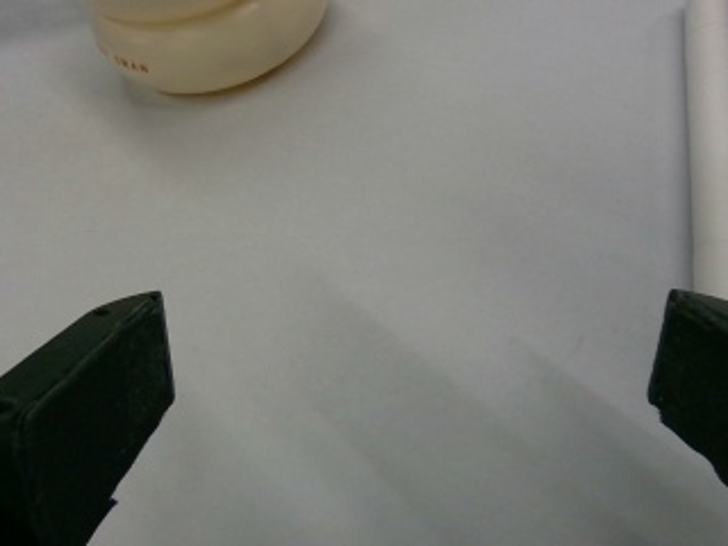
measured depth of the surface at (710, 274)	0.125 metres
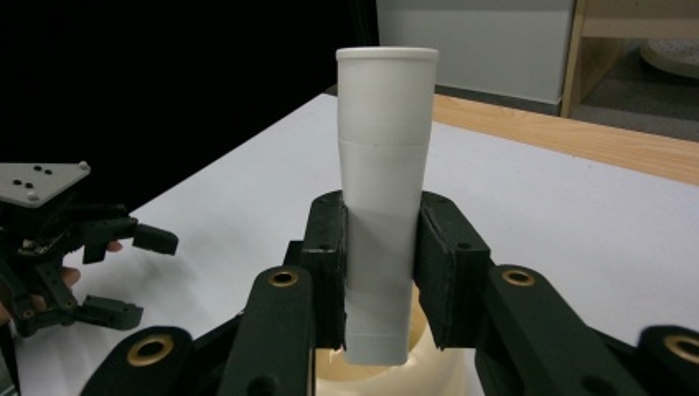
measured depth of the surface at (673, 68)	1.399 metres
